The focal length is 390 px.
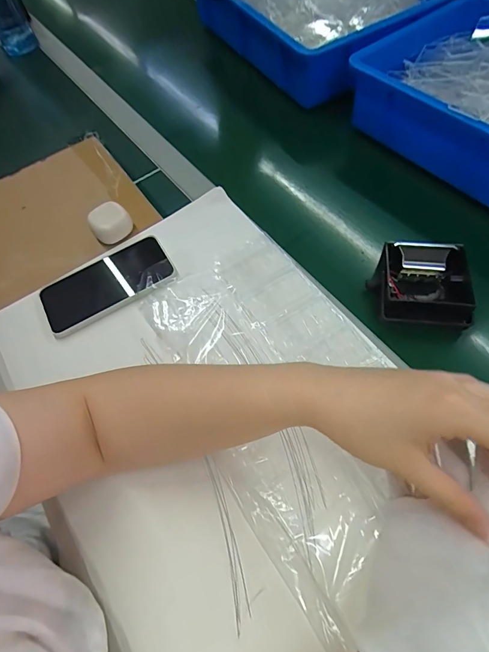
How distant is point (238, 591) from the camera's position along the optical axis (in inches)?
12.45

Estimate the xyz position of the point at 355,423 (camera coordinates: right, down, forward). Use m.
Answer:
(0.071, 0.062, 0.248)

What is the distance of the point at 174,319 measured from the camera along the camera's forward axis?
0.417 metres

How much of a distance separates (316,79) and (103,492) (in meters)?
0.619

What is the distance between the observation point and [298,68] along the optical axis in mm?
575

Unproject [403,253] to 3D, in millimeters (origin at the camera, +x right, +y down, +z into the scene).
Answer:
(179, -82, 436)

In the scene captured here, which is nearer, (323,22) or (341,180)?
(323,22)

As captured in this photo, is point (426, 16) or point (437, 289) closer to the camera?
point (437, 289)

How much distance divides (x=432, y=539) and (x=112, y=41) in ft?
6.492

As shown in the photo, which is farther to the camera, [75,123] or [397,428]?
[75,123]

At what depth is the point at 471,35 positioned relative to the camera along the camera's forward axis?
608 millimetres

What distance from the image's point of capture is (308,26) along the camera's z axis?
605 mm

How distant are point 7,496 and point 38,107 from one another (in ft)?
3.175

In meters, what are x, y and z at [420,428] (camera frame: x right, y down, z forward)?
(0.103, 0.060, 0.228)

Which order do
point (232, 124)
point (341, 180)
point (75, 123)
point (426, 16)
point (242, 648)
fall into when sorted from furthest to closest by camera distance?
point (232, 124) → point (75, 123) → point (341, 180) → point (426, 16) → point (242, 648)

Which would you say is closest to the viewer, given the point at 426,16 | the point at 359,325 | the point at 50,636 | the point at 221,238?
the point at 50,636

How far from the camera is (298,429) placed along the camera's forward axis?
36.8 centimetres

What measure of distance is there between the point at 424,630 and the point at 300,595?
11.6 centimetres

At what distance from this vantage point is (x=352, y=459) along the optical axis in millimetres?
353

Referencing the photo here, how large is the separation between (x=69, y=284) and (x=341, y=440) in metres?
0.390

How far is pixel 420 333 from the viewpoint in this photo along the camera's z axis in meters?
0.421

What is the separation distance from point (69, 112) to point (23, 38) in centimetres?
29.7

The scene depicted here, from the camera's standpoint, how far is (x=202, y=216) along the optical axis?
1.687 ft
